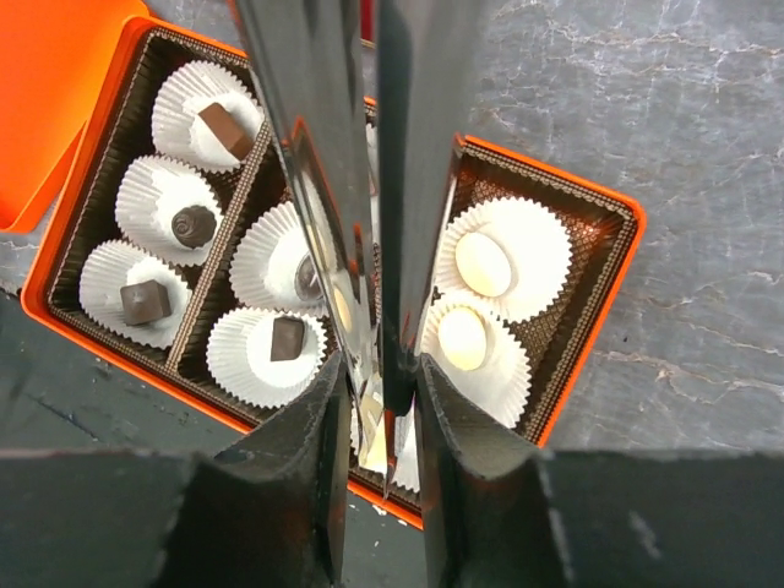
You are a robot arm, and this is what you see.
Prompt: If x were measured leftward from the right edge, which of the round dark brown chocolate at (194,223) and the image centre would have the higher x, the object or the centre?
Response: the object

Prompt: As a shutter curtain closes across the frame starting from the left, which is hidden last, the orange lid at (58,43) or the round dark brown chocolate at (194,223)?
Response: the round dark brown chocolate

